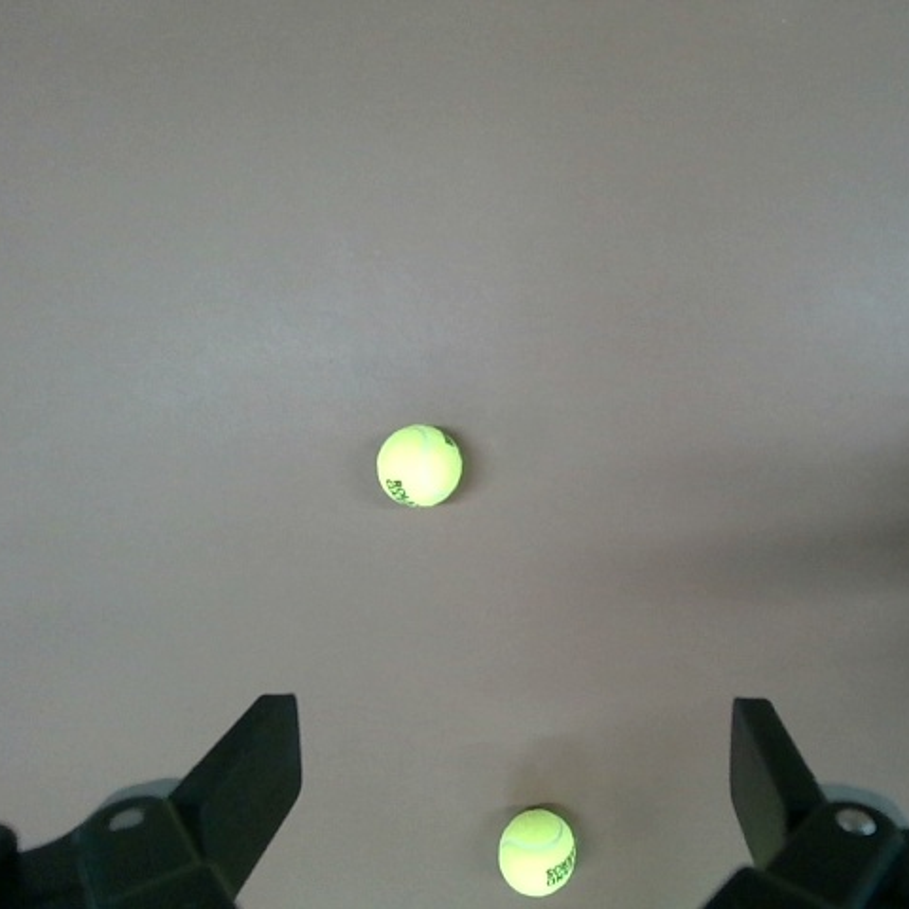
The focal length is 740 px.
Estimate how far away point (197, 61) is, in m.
0.606
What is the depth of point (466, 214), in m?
0.621
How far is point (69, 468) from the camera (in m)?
0.638
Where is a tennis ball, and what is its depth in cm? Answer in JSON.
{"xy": [536, 841], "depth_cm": 62.7}
